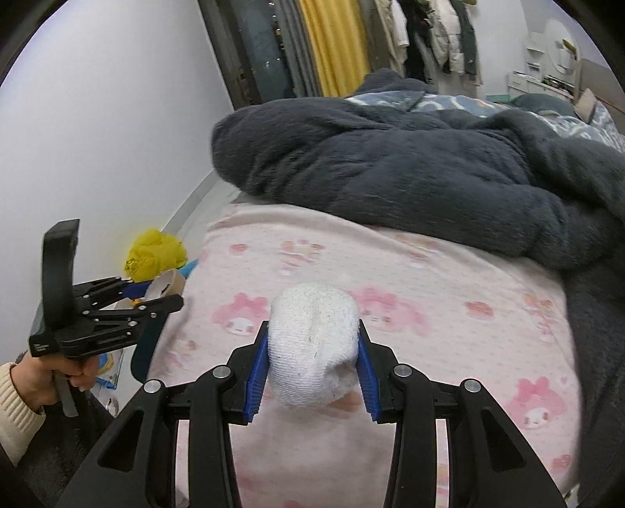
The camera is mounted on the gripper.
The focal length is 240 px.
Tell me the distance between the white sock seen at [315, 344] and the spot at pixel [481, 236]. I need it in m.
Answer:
0.215 m.
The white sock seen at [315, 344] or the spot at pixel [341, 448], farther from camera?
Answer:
The spot at pixel [341, 448].
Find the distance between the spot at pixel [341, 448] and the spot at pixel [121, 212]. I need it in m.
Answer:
1.319 m.
